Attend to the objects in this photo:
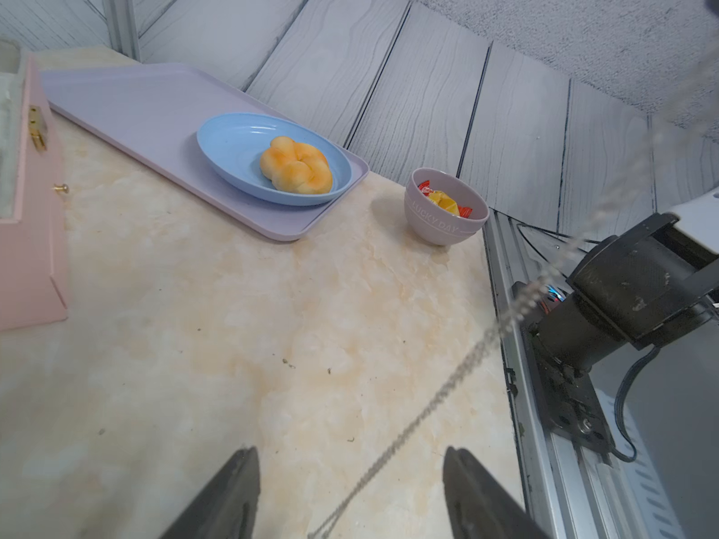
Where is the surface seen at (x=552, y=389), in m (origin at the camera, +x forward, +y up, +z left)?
(0.301, -0.110, -0.188)

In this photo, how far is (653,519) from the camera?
25.4cm

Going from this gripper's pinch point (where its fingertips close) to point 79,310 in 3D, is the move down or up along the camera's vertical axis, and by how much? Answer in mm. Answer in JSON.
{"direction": "up", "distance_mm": 29}

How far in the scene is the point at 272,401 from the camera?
201 millimetres

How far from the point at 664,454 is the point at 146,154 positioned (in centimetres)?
61.1

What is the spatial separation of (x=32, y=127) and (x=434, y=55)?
0.501 m

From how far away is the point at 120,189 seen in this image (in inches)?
11.01

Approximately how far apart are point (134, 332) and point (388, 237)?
292mm

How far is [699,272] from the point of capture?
0.244 meters

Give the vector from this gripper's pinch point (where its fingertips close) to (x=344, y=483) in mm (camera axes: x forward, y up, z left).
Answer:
(93, -72, 4)

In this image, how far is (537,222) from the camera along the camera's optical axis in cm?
59.6

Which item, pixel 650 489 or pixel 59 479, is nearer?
pixel 59 479

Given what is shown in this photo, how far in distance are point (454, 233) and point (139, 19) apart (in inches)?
24.79

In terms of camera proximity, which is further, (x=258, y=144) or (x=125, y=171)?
(x=258, y=144)

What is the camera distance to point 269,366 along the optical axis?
21.8cm

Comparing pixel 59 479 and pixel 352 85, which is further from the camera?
pixel 352 85

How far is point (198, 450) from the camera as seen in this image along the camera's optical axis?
6.54 inches

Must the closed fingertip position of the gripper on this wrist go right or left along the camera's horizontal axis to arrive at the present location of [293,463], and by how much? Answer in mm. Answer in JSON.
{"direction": "left", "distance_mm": 36}

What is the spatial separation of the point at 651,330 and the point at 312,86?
0.544 m

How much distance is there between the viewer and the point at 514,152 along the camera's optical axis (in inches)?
21.54

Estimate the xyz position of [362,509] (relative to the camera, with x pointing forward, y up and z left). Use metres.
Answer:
(0.179, -0.139, -0.001)

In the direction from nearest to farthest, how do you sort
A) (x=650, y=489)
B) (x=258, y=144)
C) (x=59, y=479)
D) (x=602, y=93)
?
(x=59, y=479) < (x=650, y=489) < (x=258, y=144) < (x=602, y=93)

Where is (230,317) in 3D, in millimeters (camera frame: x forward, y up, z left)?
(233, -37, 103)

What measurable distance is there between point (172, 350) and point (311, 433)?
0.359ft

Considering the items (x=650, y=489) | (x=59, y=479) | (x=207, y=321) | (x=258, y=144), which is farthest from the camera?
(x=258, y=144)

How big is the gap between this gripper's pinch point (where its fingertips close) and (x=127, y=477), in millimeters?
137

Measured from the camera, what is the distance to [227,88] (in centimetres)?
51.1
